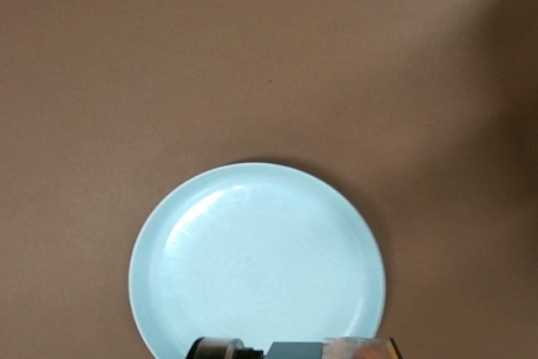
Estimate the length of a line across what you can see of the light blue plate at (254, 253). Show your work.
Actual span ≈ 18.0 cm
Opposite edges: (129, 277), (374, 239)
Apparent span = √((374 - 129)² + (277 - 239)²) = 248 px
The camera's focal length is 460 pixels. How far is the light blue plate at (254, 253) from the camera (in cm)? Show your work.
Distance from the camera = focal length · actual span / apparent span = 460 · 18.0 / 248 = 33.4 cm
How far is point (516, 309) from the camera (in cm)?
36.4
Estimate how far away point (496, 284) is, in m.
0.36
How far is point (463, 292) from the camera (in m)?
0.36
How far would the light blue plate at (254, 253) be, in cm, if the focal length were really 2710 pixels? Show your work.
Distance from the camera = focal length · actual span / apparent span = 2710 · 18.0 / 248 = 196.7 cm
